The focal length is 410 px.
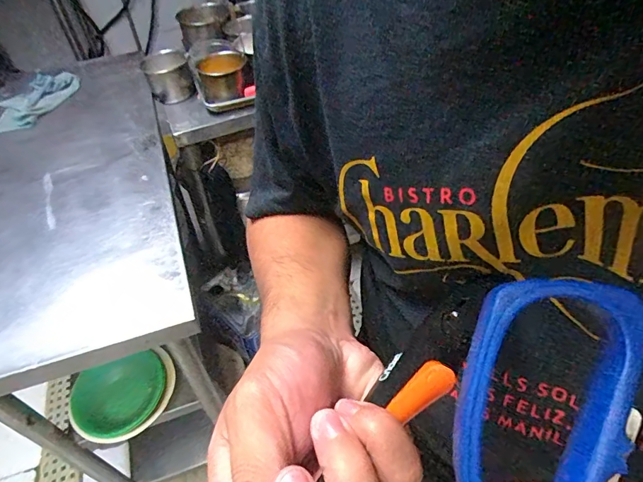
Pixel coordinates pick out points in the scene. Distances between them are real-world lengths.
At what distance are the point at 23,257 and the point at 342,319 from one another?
2.013 ft

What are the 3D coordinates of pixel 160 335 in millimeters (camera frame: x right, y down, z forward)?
(-212, 124, 520)

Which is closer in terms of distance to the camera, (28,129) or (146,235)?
(146,235)

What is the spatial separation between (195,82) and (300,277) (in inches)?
34.51

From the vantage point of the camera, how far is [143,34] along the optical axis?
1.86 metres

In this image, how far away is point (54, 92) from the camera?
1.00 metres

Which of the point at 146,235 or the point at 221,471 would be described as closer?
the point at 221,471

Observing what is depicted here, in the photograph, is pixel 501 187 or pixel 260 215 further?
pixel 260 215

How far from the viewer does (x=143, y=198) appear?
71.3cm

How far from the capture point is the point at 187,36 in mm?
1090

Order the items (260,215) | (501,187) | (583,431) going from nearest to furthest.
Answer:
1. (583,431)
2. (501,187)
3. (260,215)

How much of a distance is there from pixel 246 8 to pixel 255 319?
33.96 inches

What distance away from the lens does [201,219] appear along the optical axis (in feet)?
3.46

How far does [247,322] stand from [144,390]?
37.0 centimetres

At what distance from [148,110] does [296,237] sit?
0.77 meters

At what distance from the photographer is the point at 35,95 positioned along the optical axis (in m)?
0.94

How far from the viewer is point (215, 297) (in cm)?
122.8

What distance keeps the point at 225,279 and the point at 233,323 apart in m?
0.17

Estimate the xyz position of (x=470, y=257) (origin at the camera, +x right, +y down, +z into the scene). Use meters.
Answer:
(0.082, 0.009, 0.237)

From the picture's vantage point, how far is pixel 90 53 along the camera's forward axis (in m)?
1.53

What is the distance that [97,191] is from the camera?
723mm

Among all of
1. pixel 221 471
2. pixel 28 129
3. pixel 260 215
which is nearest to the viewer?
pixel 221 471

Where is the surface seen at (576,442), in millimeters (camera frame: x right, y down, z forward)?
(62, 49, 106)
